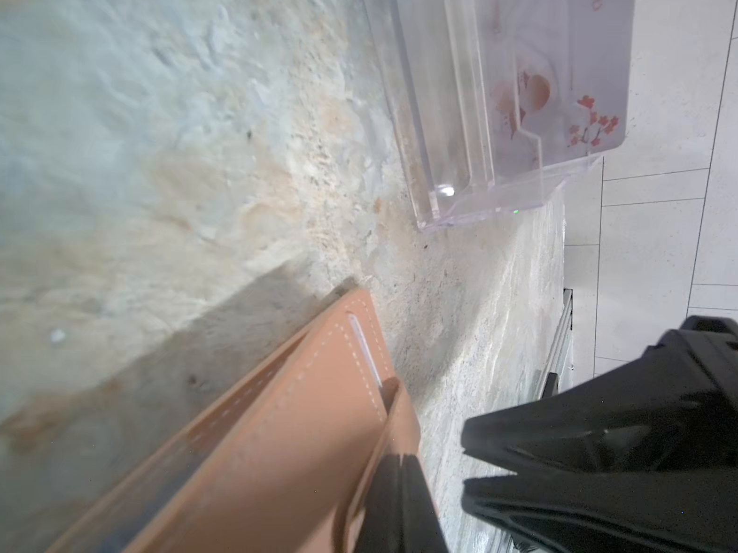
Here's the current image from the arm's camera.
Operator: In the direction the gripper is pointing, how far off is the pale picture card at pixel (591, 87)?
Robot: Roughly 8.3 centimeters
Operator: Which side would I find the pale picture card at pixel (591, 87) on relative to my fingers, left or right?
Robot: Right
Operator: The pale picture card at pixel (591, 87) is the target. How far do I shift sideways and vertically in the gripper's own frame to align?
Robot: 7.7 centimeters right, 9.8 centimeters up
